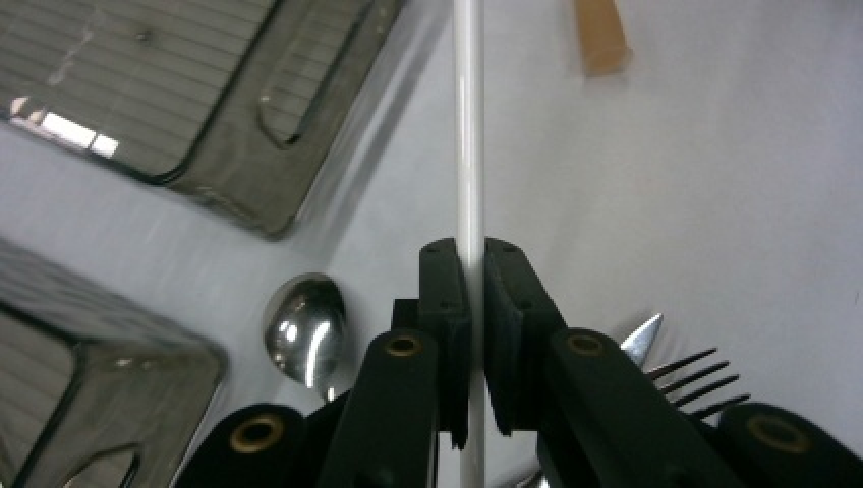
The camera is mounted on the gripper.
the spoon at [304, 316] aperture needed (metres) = 0.03
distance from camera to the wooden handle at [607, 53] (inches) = 7
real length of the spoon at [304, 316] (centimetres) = 5
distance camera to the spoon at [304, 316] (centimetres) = 19
